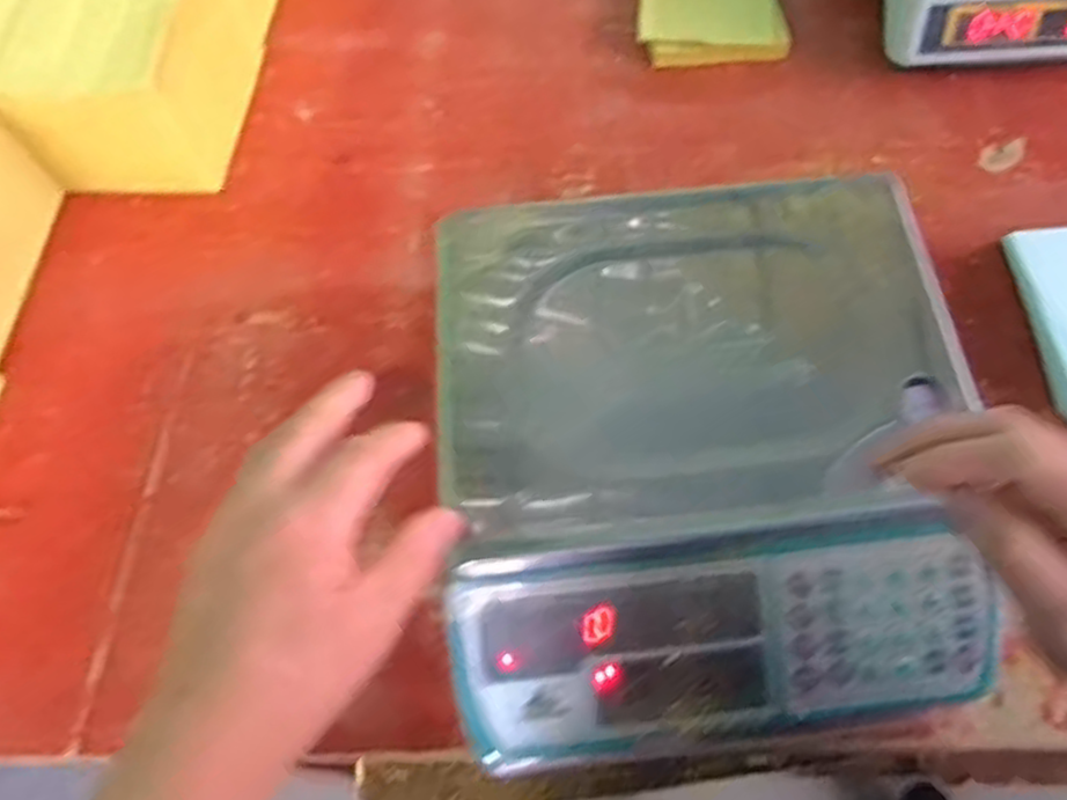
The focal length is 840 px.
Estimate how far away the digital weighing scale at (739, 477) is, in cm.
47.9
